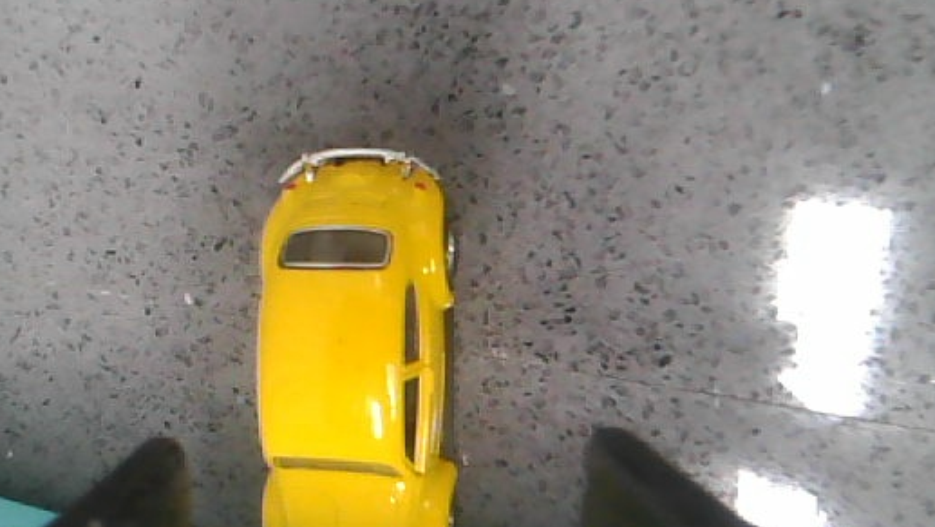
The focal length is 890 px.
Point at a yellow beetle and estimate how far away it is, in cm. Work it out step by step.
Position in the image: (358, 241)
Opposite edges: (259, 376), (444, 373)
Apparent size = √((444 − 259)² + (376 − 373)²) = 185 px
Real size ≈ 4.5 cm
Depth = focal length × real size ÷ apparent size = 890 × 4.5 ÷ 185 = 21.6 cm
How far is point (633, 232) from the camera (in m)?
0.215
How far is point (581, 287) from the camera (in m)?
0.219
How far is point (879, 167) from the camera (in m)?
0.200
